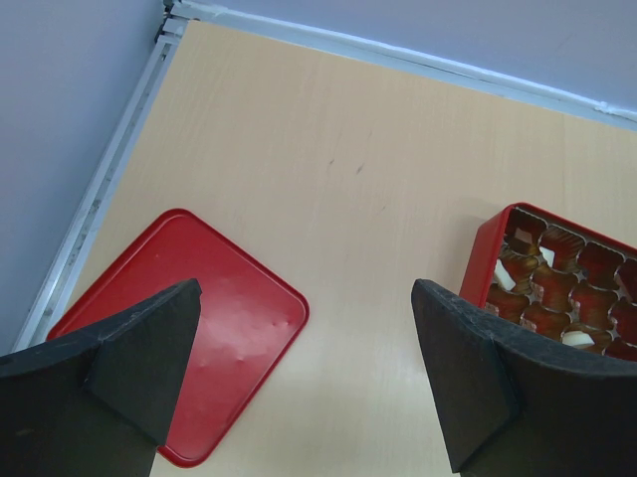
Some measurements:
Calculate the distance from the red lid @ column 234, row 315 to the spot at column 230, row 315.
0.4 centimetres
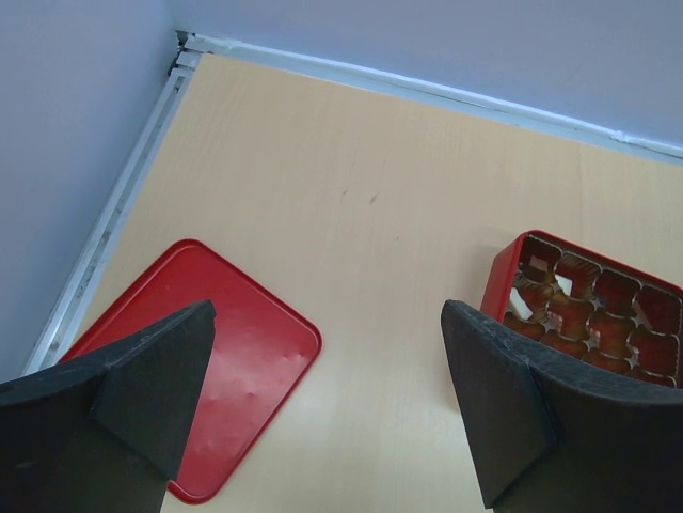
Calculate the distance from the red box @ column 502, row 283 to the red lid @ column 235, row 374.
26.9 centimetres
